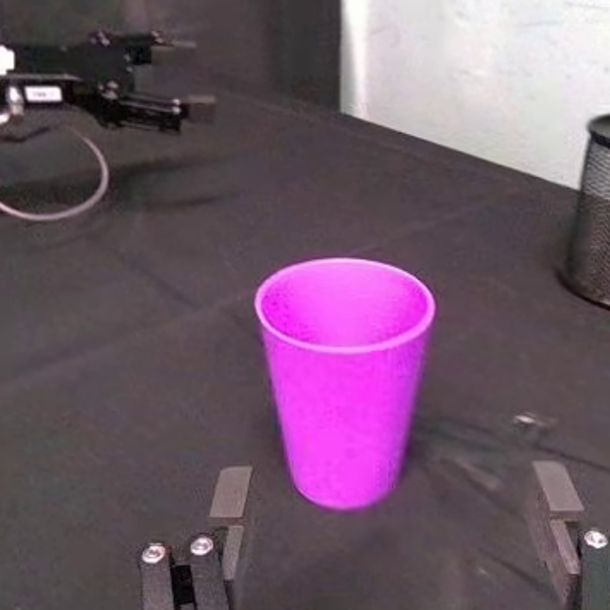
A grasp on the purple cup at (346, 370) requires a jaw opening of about 5.4 cm.
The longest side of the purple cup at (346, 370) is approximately 9.5 cm.
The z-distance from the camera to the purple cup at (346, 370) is 21.7 cm.
